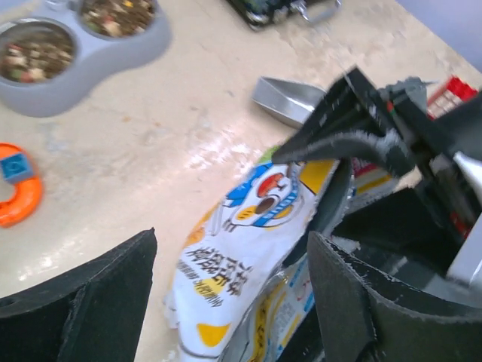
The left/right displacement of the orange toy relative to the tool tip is 31 centimeters to the left.
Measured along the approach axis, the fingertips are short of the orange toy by 18 centimeters.
